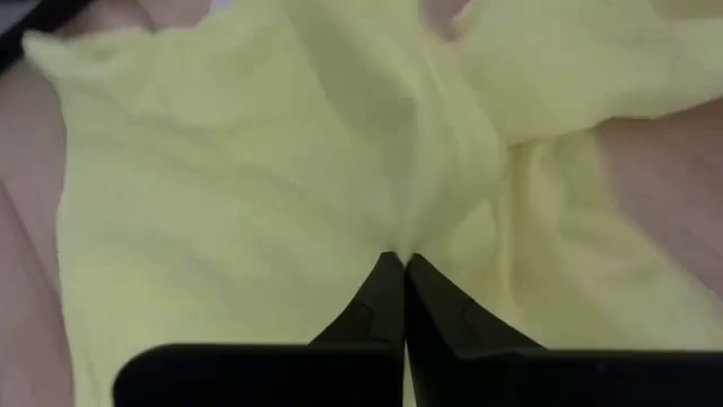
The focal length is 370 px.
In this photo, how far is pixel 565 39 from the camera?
0.577 feet

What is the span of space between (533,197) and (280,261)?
0.438 feet

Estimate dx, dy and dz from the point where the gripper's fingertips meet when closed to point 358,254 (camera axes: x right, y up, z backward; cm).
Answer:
(-1.2, -0.7, -8.1)

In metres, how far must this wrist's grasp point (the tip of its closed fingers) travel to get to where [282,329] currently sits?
0.105

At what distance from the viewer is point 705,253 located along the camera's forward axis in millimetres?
166

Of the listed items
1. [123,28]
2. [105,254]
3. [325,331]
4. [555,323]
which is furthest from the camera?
[123,28]

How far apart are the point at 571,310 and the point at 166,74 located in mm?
275

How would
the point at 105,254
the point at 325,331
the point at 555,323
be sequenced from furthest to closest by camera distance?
the point at 105,254
the point at 555,323
the point at 325,331

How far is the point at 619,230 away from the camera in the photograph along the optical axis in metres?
0.176

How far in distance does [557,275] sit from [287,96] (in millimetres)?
177

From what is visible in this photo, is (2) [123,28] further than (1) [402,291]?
Yes

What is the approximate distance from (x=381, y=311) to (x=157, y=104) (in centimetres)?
23.2

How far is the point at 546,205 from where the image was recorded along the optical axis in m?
0.179

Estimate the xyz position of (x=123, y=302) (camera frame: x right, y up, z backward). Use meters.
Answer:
(-0.136, -0.055, -0.207)

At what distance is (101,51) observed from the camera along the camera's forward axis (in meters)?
0.266

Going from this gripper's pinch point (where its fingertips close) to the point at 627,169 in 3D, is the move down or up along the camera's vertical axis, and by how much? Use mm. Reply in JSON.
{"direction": "up", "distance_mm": 37}

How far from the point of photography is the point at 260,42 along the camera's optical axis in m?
0.233

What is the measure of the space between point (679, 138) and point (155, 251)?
0.290 metres

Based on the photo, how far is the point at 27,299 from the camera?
223 mm

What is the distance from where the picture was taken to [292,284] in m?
0.194

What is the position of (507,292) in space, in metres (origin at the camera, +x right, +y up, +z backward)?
(0.069, -0.041, -0.173)

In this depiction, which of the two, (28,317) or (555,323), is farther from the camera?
(28,317)

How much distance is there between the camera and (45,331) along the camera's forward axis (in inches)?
8.43

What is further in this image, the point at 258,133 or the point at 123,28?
the point at 123,28

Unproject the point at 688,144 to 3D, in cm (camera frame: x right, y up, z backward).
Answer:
(16.4, 3.1, -18.2)

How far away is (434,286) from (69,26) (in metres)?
0.374

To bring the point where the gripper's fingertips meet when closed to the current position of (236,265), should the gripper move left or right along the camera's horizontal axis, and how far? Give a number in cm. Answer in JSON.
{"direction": "left", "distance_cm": 8.0}
